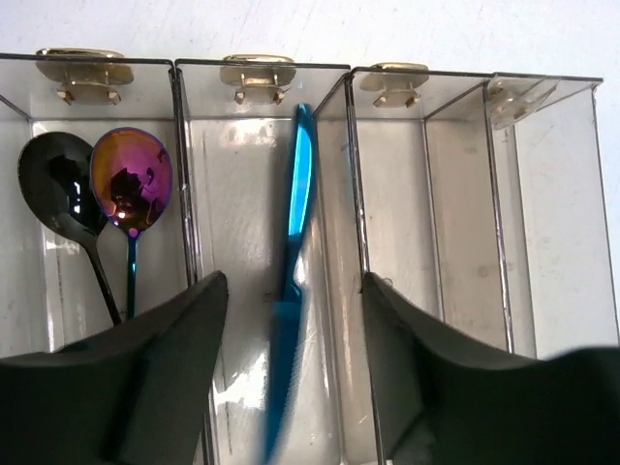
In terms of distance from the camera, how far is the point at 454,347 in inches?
3.02

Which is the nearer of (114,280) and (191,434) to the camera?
(191,434)

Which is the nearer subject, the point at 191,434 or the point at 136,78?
the point at 191,434

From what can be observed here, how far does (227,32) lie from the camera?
0.23m

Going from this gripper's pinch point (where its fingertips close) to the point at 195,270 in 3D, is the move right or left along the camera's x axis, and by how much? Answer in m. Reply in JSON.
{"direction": "left", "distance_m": 0.045}

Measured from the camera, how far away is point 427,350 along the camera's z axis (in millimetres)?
74

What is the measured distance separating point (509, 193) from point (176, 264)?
23.6 centimetres

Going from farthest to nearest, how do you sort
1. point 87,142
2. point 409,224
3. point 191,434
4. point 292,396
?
point 409,224 → point 292,396 → point 87,142 → point 191,434

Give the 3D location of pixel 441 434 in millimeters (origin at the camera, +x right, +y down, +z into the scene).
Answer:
(22, 33, 64)

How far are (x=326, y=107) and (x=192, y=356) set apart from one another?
0.16 meters

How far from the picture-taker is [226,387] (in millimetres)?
219

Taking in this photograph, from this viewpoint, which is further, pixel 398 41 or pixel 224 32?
pixel 398 41

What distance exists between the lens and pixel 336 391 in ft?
0.78

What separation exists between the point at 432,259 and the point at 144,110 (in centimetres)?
19.9

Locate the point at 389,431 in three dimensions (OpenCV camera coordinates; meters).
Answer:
(0.020, 0.049, 0.096)

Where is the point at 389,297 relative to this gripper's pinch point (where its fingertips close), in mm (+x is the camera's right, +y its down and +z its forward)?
(30, 1, -38)

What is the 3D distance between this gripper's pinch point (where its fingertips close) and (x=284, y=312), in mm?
80

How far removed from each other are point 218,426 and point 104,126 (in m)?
0.18

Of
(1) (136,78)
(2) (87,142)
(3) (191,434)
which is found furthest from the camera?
(2) (87,142)

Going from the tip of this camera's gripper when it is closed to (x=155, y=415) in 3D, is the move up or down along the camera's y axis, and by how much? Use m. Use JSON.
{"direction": "down", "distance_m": 0.020}

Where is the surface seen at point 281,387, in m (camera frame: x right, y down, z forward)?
(-0.017, 0.087, 0.220)

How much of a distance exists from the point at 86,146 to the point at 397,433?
19.0 cm

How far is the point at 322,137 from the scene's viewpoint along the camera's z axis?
9.16 inches

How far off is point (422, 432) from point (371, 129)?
0.21m

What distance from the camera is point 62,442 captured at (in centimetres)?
5.5

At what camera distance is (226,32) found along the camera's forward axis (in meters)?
0.23

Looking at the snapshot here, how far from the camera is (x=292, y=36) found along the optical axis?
9.44 inches
